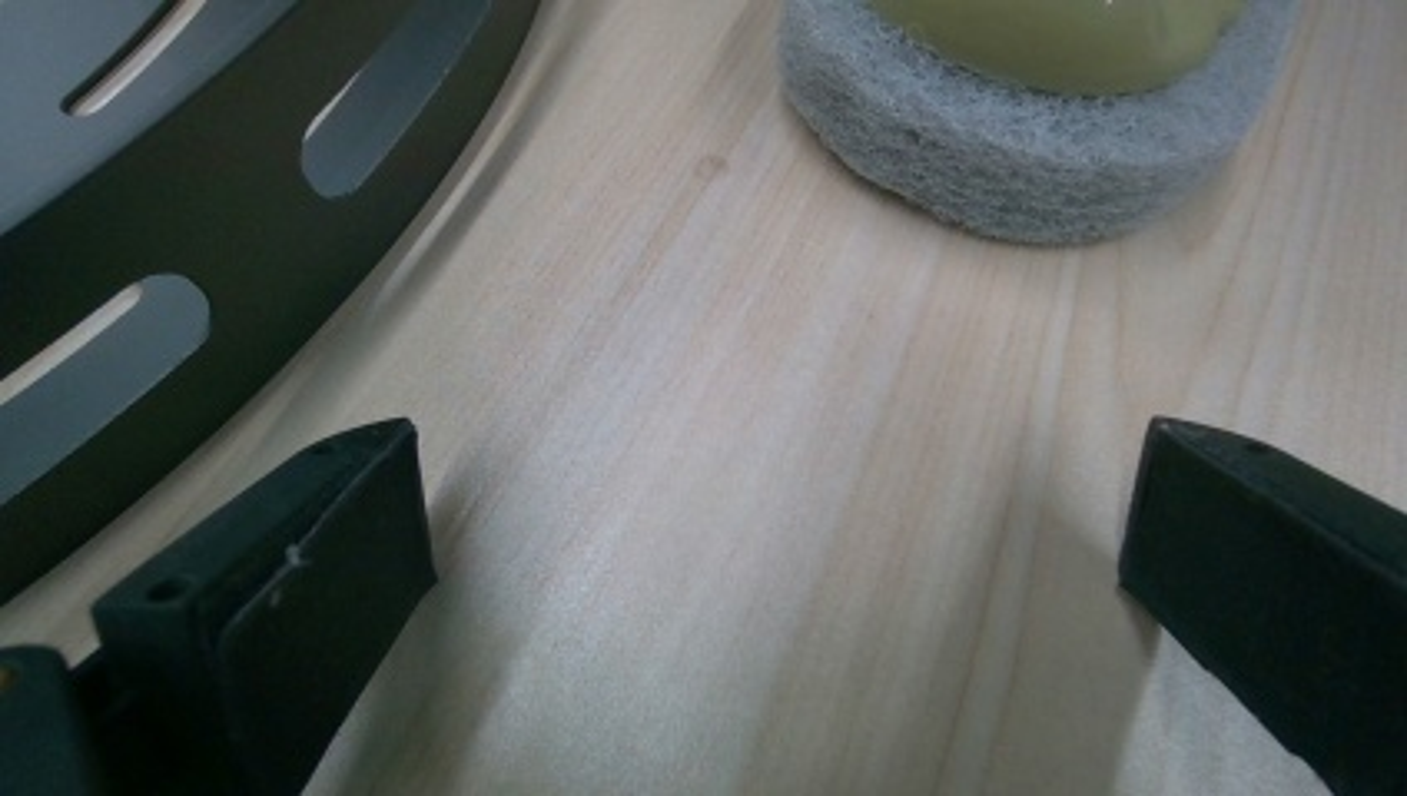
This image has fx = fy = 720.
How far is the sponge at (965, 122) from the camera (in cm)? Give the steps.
Physical size ≈ 6.9 cm
Opposite edges: (808, 122), (1252, 122)
Size in the image = 1252 − 808 = 444 px
Depth = focal length × physical size ÷ size in the image = 720 × 6.9 ÷ 444 = 11.2 cm
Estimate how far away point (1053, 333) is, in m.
0.12
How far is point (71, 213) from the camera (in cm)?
7.4
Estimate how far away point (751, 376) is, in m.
0.11
